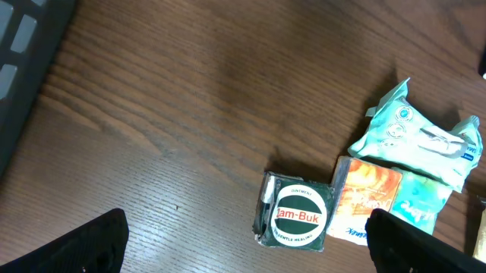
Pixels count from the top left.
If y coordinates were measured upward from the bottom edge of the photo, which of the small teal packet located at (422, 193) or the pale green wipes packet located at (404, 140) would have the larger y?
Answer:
the pale green wipes packet
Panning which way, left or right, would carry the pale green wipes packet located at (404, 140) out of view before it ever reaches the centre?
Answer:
left
